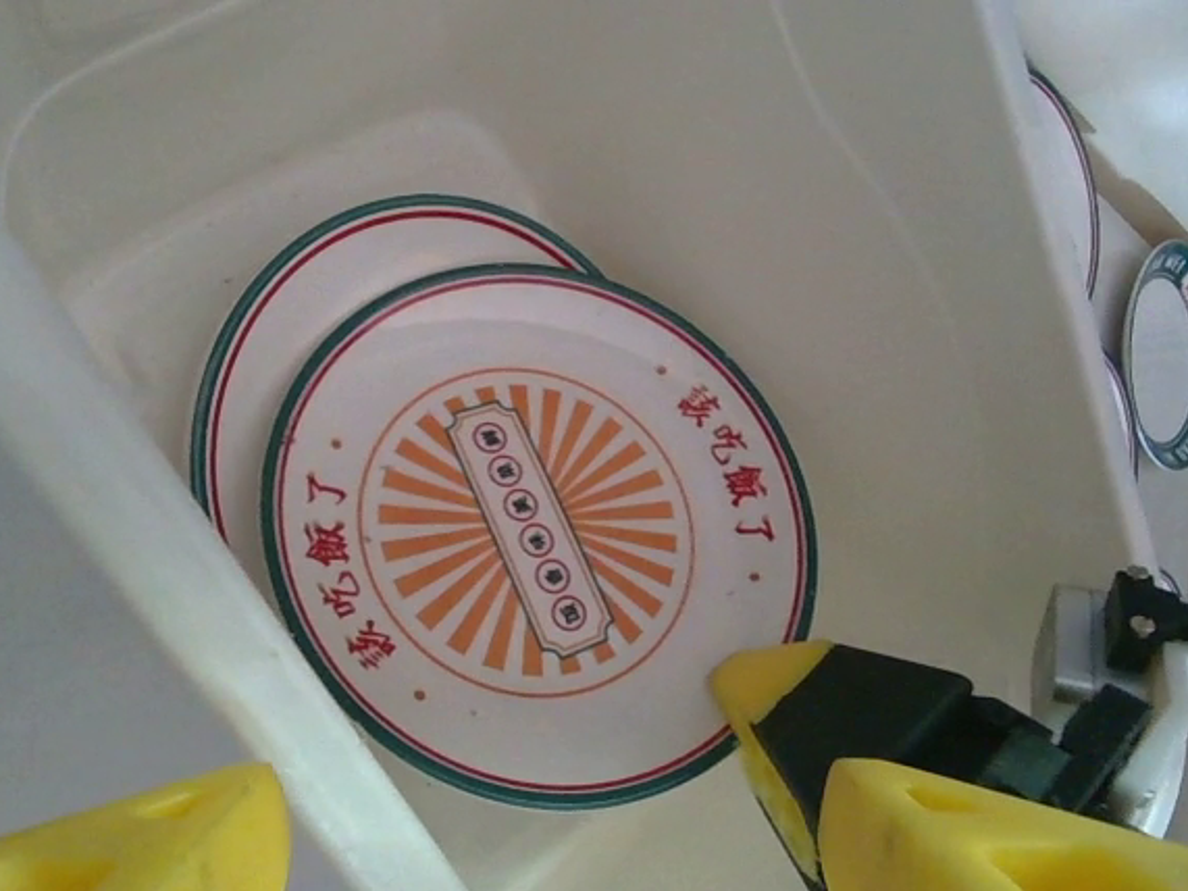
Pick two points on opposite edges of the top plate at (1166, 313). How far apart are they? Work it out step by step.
Physical size: about 17.5 cm
Opposite edges: (1163, 244), (1163, 465)
Apparent size = 465 - 244 = 221 px
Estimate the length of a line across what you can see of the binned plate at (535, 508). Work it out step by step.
Physical size: about 17.8 cm
Opposite edges: (390, 749), (675, 316)
Apparent size = sqrt((675 - 390)^2 + (749 - 316)^2) = 518 px
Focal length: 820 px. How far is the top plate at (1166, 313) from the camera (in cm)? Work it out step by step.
Depth = focal length * physical size / apparent size = 820 * 17.5 / 221 = 64.9 cm
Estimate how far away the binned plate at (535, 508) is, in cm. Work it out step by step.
Depth = focal length * physical size / apparent size = 820 * 17.8 / 518 = 28.2 cm
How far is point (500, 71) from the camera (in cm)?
29.7
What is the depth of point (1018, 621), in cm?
28.2
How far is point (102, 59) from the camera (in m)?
0.246
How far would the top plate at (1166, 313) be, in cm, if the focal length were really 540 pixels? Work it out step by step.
Depth = focal length * physical size / apparent size = 540 * 17.5 / 221 = 42.8 cm
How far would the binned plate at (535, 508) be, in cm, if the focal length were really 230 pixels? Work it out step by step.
Depth = focal length * physical size / apparent size = 230 * 17.8 / 518 = 7.9 cm
